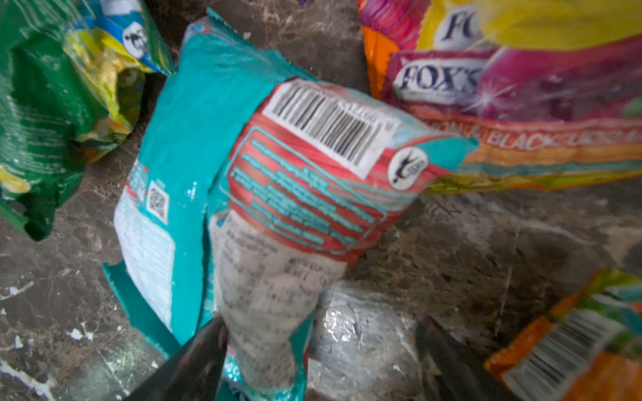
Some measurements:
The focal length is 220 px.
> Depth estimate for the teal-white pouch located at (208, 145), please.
72 mm.
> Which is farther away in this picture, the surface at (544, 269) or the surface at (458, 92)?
The surface at (544, 269).
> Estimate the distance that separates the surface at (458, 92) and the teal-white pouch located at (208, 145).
80 mm.
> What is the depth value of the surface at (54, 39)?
83 mm.
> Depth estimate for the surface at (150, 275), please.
95 mm.
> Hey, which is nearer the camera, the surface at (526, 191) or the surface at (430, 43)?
The surface at (430, 43).
